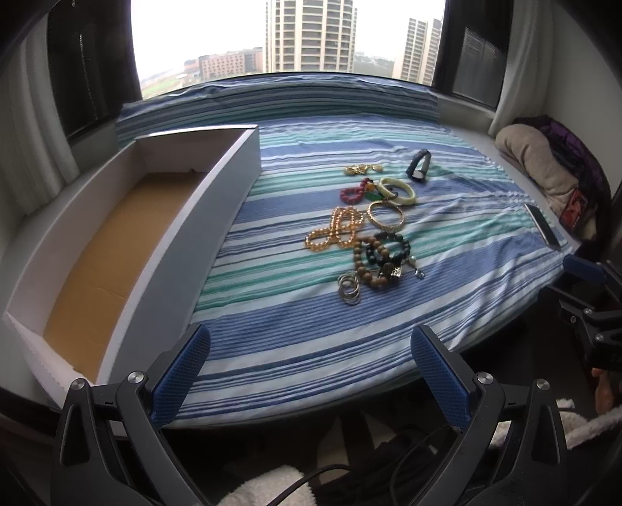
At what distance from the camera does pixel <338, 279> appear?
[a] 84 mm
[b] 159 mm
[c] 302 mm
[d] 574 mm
c
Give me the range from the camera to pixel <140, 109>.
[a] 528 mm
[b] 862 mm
a
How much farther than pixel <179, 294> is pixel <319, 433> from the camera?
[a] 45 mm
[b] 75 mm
a
